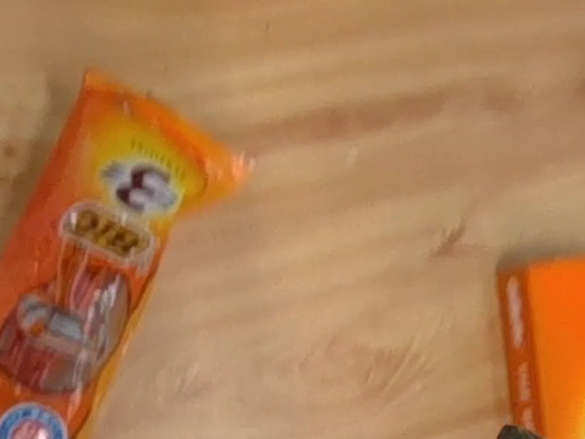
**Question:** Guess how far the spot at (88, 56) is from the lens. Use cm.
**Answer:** 38.4

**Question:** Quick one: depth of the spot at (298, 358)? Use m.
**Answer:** 0.395

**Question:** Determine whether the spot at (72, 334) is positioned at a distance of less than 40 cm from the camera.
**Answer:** Yes.

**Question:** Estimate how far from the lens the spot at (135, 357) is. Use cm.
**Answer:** 36.9

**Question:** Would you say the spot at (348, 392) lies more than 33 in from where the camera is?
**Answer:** No.

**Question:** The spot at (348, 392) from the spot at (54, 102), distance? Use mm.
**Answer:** 169

